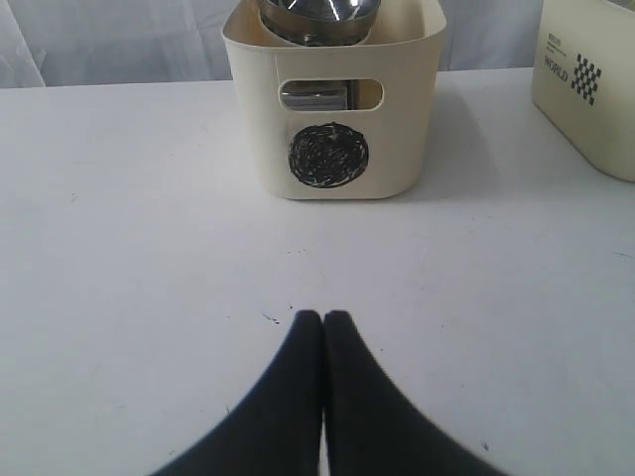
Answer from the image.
The distance from the camera to the circle bin near (332, 108) is 38.8 centimeters.
In camera coordinates, pixel (252, 416) has a depth of 7.3 centimeters.
The z-distance from the camera to pixel (322, 137) is 39.5 centimeters.
Between pixel (258, 91) and pixel (29, 459), the object deeper in the scene is pixel (258, 91).
The 3D distance between pixel (322, 137) and the circle bin near (332, 108) comes to 2.4 centimeters.
The vector from pixel (29, 459) to pixel (229, 282) has a length of 15.6 centimeters.
Of pixel (229, 282) and pixel (27, 68), the one in front from the camera's view is pixel (229, 282).
